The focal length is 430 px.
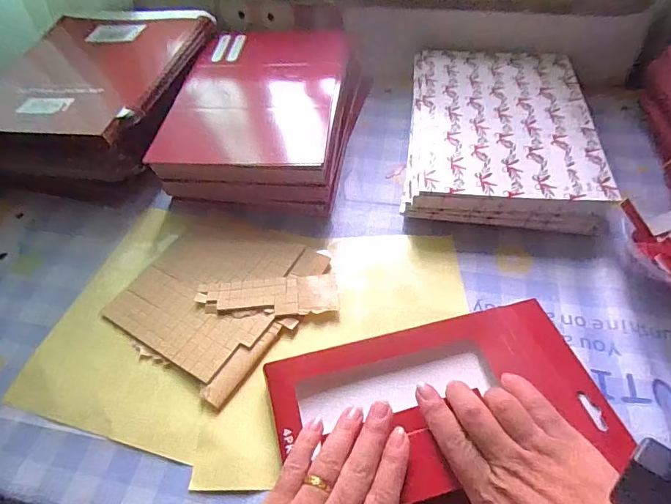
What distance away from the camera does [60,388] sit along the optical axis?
35.0 centimetres

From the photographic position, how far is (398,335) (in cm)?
36.6

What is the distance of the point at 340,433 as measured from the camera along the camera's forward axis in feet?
0.954

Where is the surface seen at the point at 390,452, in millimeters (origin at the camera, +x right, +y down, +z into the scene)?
(36, 129, 279)

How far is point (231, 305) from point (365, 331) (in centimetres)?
12.0

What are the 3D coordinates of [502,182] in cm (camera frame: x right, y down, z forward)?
(15.5, -6.4, 40.2)

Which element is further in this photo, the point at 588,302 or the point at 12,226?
the point at 12,226

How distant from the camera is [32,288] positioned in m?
0.422

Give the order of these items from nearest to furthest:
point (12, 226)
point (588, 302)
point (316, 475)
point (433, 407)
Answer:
1. point (316, 475)
2. point (433, 407)
3. point (588, 302)
4. point (12, 226)

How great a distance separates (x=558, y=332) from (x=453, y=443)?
144 mm

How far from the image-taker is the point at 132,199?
0.495 metres

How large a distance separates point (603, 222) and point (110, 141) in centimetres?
48.4

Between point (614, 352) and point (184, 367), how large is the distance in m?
0.343

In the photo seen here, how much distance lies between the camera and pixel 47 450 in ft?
1.060

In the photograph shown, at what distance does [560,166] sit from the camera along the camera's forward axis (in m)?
0.410

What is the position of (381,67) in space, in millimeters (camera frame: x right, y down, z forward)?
(64, -260, 607)

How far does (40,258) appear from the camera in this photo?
0.444 m

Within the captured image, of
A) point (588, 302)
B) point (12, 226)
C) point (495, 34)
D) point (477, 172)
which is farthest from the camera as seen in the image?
point (495, 34)

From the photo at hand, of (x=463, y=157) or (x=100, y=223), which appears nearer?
(x=463, y=157)

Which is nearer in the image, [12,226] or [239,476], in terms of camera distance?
[239,476]

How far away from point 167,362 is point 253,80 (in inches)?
13.62

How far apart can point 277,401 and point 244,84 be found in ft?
1.237

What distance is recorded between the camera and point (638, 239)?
0.373m
